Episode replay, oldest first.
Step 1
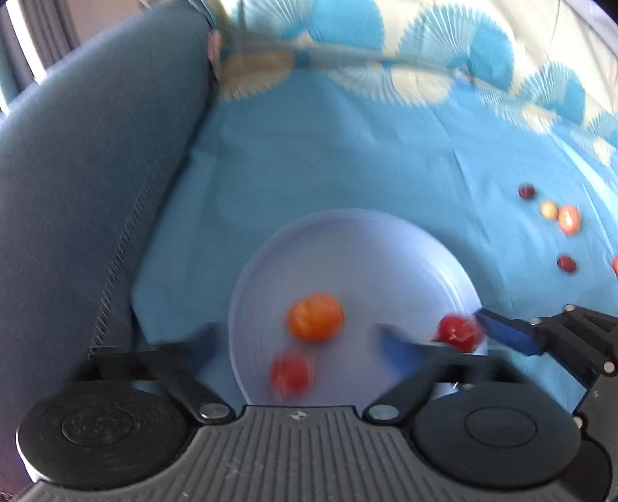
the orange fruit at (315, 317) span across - 42 mm
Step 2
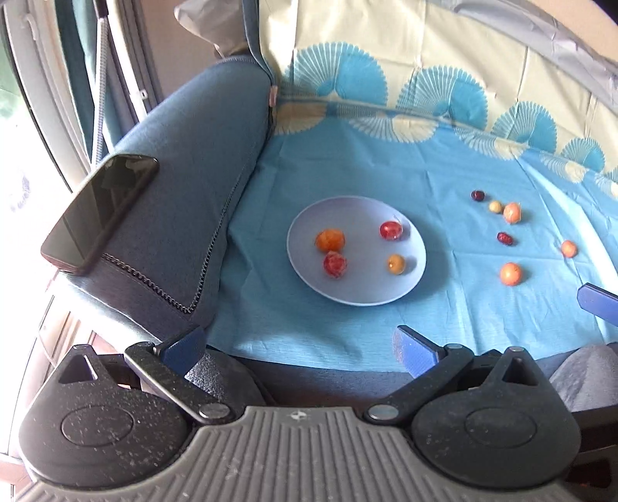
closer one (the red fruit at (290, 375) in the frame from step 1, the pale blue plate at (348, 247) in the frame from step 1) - the red fruit
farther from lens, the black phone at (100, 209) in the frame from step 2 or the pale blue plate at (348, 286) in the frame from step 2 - the pale blue plate
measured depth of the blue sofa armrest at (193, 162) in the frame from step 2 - 344 mm
